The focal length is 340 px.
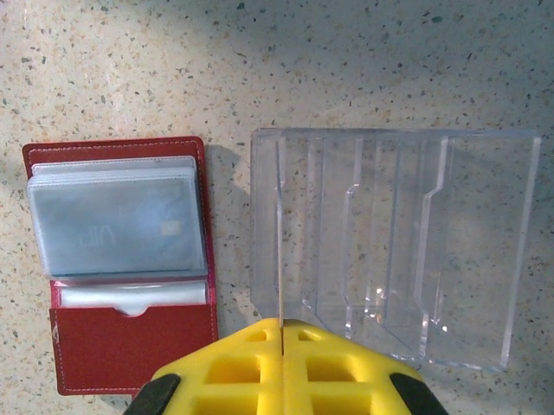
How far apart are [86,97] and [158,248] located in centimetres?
9.5

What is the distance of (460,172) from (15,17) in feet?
0.862

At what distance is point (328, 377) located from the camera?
72mm

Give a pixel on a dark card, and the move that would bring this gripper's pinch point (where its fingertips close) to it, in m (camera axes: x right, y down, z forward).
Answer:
(117, 220), offset (-0.092, -0.029, 0.097)

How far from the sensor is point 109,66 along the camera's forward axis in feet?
0.616

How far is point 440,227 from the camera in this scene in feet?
0.649

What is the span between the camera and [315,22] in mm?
181

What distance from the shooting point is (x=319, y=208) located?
0.197m

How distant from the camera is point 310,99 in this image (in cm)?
18.8

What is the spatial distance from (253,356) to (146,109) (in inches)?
6.51

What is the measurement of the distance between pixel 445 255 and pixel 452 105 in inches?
3.40

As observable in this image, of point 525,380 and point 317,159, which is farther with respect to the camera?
point 525,380

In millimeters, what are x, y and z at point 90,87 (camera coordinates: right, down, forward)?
(-106, -70, 190)

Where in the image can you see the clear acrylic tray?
[394,243]

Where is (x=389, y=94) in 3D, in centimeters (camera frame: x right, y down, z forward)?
(6.2, -6.4, 18.7)

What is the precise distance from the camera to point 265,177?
7.68 inches

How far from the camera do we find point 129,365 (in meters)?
0.210

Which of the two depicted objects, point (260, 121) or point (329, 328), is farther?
point (329, 328)

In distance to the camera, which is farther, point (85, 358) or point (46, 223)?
point (85, 358)
